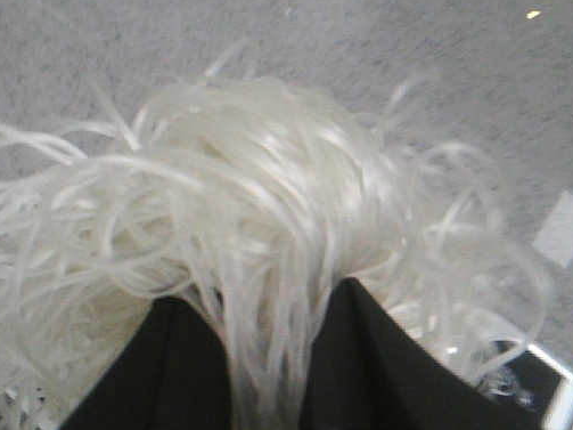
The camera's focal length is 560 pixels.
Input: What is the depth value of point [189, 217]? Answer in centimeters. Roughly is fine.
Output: Depth: 11 cm.
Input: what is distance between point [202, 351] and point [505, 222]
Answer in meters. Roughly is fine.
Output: approx 0.24 m
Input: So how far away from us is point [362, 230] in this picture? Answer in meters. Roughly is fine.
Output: 0.12 m, roughly.
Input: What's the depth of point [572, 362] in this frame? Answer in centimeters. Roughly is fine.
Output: I'd say 26 cm.
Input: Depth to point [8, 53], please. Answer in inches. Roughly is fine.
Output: Point [8, 53] sits about 12 in away.
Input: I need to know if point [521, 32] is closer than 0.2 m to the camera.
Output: No
